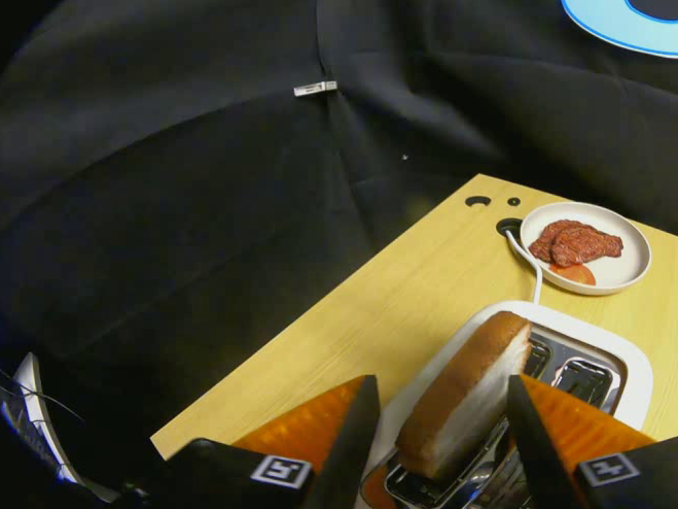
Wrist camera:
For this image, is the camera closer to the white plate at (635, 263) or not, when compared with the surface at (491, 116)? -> Yes.
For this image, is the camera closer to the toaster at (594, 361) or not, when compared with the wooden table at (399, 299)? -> Yes.
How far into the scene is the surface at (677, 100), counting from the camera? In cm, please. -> Around 25.9 cm.
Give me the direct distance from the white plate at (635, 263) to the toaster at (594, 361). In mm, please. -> Around 350 mm.
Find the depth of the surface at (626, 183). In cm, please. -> Around 41.7 cm.
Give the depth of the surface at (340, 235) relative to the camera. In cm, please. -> Around 83.2 cm.
